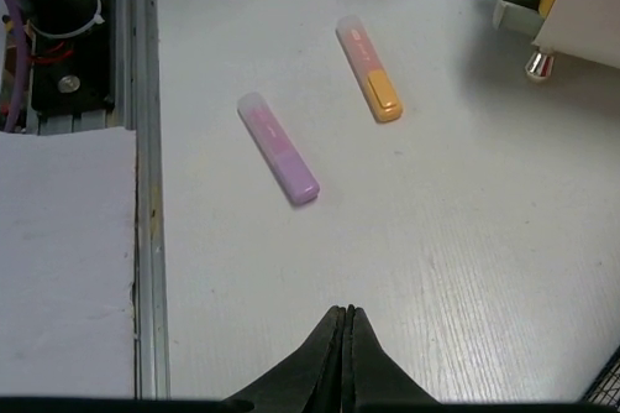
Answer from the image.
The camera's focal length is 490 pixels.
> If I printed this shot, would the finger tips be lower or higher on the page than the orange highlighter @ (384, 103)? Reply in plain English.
The finger tips are lower in the shot.
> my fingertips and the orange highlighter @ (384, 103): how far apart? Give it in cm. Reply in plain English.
From the end effector fingertips to the orange highlighter @ (384, 103) it is 31.3 cm.
